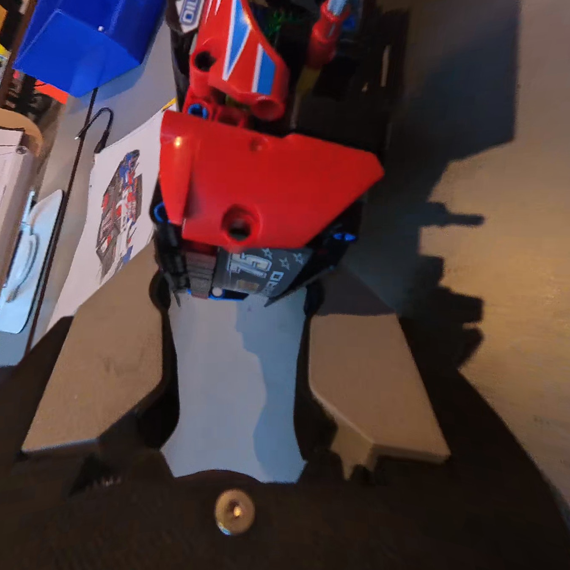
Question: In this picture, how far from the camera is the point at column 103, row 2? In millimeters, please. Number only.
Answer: 562

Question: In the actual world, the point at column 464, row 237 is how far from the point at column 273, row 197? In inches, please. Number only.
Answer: 4.0

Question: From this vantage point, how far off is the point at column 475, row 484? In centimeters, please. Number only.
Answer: 6.3

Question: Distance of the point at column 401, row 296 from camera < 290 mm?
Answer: Yes.

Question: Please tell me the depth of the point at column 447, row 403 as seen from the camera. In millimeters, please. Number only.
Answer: 76

